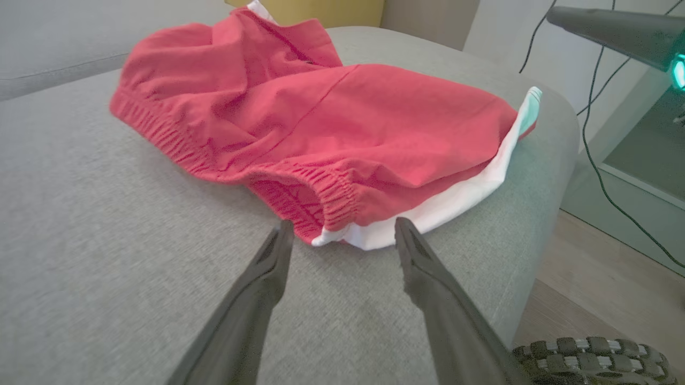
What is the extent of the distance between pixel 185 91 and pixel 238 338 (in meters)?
0.150

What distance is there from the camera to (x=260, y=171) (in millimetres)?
141

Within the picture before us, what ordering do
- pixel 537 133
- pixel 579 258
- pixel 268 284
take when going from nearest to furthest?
pixel 268 284 < pixel 537 133 < pixel 579 258

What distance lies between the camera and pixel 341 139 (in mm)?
195

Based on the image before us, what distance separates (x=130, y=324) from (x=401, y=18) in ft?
3.045

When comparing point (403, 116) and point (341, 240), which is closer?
point (341, 240)

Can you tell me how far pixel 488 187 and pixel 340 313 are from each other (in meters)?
0.151

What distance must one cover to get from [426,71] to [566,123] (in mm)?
221

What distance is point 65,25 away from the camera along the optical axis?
437mm

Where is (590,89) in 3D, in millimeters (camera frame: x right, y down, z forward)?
(739, -344, 744)

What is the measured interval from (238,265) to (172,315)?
1.44 inches

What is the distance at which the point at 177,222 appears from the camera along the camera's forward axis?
0.491ft

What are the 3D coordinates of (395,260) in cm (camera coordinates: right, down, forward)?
(3.3, 3.5, 16.2)

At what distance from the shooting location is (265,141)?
169 mm

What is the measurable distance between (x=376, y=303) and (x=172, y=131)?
0.148 metres

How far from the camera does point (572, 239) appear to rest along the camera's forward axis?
710 mm

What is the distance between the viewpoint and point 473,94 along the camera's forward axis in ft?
0.761

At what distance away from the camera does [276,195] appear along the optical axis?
161 mm

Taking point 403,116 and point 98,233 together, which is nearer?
point 98,233

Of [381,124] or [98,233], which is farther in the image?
[381,124]

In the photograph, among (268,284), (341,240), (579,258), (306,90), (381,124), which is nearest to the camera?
(268,284)

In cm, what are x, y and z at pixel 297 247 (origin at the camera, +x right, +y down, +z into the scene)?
(-2.7, 2.5, 15.4)

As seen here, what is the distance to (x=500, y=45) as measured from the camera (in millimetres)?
842
